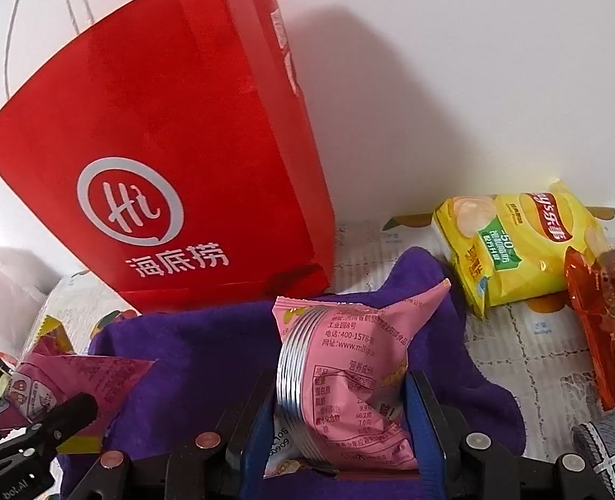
What's the camera depth reading for the table at <525, 347> (metres)? Tell me briefly. It's roughly 0.209 m from the lens.
Tell me the distance from the viewpoint to the purple towel at <208, 347>. [metres] Tell me briefly. Somewhere near 0.270 m.
hey which is further back, the red paper bag at <208, 116> or point <280, 89>
Tell me briefly. That's point <280, 89>.
Looking at this photo, would you say point <334, 134> is nearer to the camera than point <155, 259>? nope
Depth comparison between point <310, 100> and the yellow chip bag at <514, 250>: which is farther? Tell me briefly. Point <310, 100> is deeper.
camera distance: point <519, 203> less than point <448, 381>? nope
What's the depth of point <103, 391> in this frame (metres)? Tell me briefly. The depth is 0.165 m.
